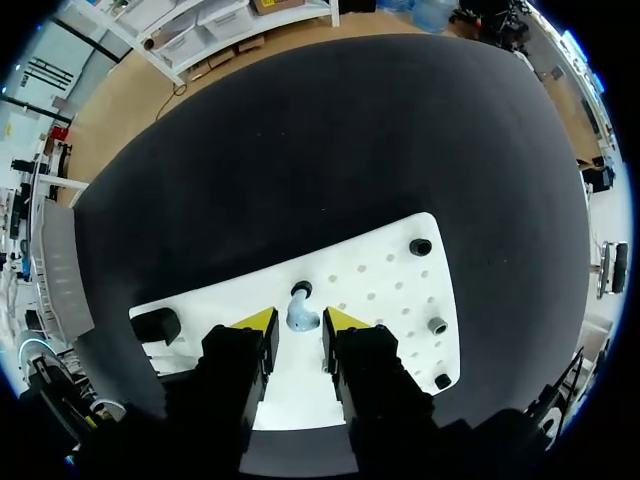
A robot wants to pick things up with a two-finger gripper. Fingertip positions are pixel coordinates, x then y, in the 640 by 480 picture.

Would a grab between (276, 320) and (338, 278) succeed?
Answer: Yes

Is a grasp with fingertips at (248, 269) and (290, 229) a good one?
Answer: No

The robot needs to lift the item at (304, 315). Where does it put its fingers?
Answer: [[280, 314], [329, 281]]

